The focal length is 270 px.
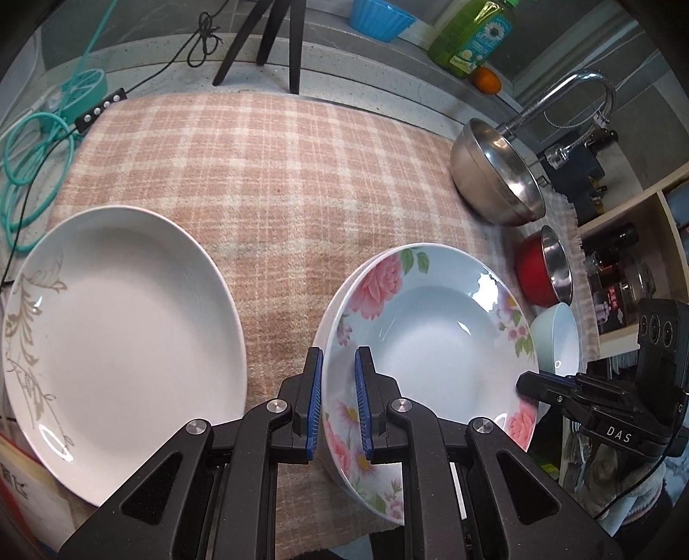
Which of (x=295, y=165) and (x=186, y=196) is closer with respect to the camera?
(x=186, y=196)

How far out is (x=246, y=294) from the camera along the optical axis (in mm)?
161

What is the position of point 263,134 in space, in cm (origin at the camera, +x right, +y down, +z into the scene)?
(-6.8, -13.5, 20.2)

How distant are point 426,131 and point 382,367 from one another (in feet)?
1.101

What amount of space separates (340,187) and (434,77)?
0.377 m

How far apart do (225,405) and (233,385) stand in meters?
0.013

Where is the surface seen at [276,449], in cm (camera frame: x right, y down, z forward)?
(-1.8, 4.6, 6.4)

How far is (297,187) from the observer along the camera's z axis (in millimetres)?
197

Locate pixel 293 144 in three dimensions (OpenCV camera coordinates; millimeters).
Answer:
(-42, -126, 210)

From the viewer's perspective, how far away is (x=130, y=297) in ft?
0.414

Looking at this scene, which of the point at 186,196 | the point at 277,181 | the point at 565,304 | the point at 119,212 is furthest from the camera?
the point at 565,304

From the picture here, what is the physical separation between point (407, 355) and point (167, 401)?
0.150 metres

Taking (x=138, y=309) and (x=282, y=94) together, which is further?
(x=282, y=94)

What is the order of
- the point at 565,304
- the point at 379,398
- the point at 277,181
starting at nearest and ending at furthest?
the point at 379,398 < the point at 277,181 < the point at 565,304

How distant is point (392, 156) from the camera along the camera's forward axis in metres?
0.258

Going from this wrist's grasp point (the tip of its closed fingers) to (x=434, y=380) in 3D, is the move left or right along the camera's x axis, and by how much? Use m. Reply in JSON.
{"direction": "right", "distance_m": 0.064}

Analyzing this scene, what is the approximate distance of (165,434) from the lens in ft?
0.367

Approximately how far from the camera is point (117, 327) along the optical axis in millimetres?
118

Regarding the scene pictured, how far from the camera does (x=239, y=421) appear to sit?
73 millimetres

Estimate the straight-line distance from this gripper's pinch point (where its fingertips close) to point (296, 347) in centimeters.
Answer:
4.1

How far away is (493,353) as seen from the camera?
0.176 metres

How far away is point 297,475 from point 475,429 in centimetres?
12.8

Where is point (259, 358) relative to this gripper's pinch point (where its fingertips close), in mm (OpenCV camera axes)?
(-49, 9, 22)

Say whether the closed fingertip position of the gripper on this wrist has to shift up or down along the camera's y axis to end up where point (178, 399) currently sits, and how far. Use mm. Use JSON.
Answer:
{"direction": "down", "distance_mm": 31}

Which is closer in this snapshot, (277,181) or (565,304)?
(277,181)

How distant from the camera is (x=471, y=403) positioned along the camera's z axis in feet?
0.539

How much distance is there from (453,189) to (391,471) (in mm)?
295
